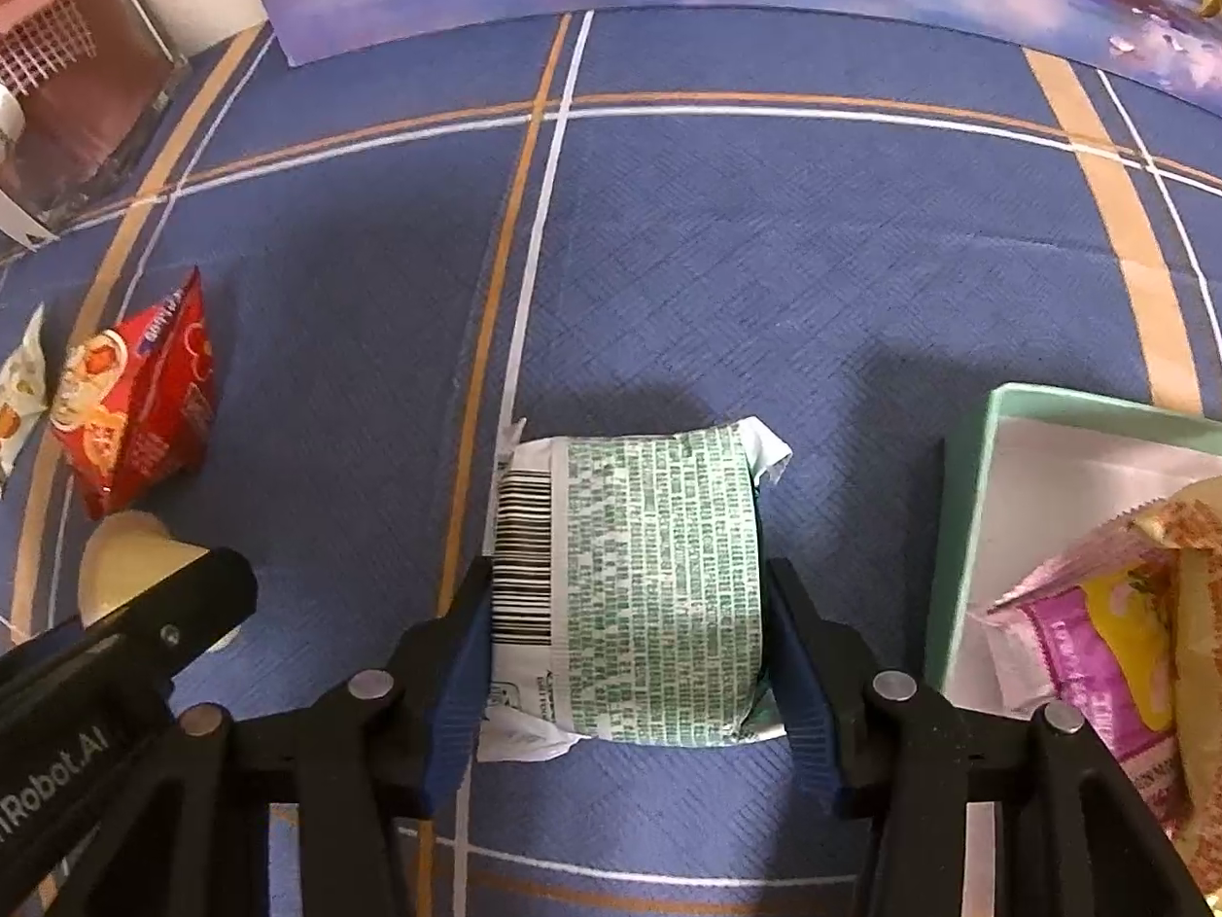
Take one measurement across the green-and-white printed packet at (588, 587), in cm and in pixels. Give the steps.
Actual size ≈ 4.8 cm
Edge pixels: (495, 584), (762, 594)
Size in pixels = sqrt((762 - 495)^2 + (594 - 584)^2) = 267 px
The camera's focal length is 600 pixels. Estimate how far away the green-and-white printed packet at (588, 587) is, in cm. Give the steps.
Depth = focal length * actual size / size in pixels = 600 * 4.8 / 267 = 10.8 cm
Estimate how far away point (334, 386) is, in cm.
16.3
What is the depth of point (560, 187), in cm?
17.7
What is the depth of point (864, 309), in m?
0.149
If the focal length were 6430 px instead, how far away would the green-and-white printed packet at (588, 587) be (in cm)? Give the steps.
Depth = focal length * actual size / size in pixels = 6430 * 4.8 / 267 = 115.6 cm
